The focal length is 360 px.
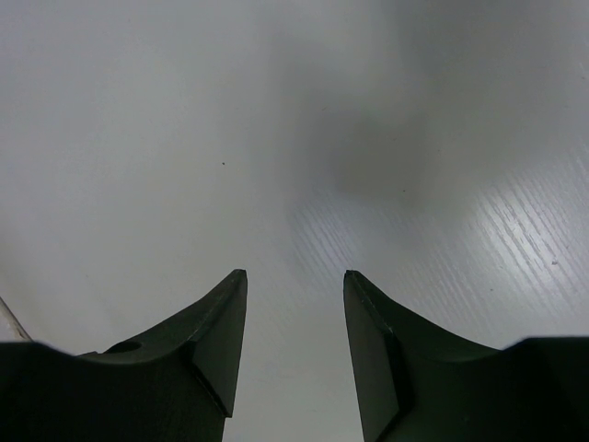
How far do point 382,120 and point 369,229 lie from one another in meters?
0.056

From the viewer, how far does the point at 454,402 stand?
0.169 feet

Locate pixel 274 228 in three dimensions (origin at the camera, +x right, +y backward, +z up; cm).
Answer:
(-1.5, -21.2, -0.2)

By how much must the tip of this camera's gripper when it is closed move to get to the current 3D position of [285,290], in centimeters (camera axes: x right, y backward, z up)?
(-0.7, -7.5, -1.8)

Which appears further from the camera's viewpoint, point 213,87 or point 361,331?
point 213,87

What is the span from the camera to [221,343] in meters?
0.097

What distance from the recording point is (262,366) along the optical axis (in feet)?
0.829

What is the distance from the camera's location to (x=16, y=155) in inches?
11.03

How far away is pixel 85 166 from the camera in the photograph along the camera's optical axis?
0.836 ft

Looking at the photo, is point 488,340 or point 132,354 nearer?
point 132,354

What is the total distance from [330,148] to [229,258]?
9.8 cm

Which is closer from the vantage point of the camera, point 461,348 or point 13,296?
point 461,348

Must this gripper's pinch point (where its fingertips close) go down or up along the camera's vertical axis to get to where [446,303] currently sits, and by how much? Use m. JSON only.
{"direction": "down", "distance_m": 0.019}

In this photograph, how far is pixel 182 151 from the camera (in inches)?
8.63

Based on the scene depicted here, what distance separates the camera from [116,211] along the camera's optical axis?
25.8 cm

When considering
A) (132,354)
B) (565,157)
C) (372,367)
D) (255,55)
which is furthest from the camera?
(255,55)

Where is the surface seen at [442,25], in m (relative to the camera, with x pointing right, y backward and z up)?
(0.059, -0.149, 0.083)

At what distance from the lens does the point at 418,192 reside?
0.574 feet

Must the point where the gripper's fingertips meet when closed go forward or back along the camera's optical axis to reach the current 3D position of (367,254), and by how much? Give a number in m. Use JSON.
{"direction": "forward", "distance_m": 0.046}

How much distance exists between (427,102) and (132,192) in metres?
0.194

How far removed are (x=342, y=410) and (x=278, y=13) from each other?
0.236 metres

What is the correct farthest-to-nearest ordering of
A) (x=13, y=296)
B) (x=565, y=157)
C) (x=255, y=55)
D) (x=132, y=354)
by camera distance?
(x=13, y=296)
(x=255, y=55)
(x=565, y=157)
(x=132, y=354)

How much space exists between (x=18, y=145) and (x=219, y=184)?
0.596ft

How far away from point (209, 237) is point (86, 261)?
0.128 metres

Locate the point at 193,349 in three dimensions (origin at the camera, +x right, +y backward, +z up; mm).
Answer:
(-22, -73, -25)

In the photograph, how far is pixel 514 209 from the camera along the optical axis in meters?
0.161

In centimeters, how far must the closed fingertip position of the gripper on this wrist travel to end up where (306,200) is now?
6.1
